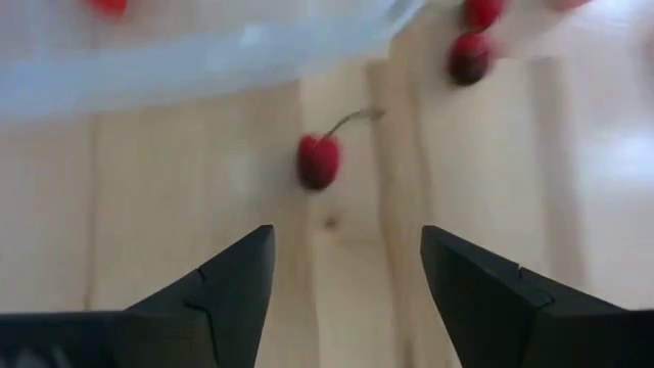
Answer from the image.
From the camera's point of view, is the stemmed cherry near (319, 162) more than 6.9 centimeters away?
Yes
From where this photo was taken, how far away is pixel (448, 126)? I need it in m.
0.158 meters
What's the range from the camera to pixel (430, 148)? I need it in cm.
15.7 centimeters
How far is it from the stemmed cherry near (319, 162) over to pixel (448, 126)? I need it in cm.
6.6 centimeters
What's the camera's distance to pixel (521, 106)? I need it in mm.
162 millimeters
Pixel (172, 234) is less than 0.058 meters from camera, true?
No
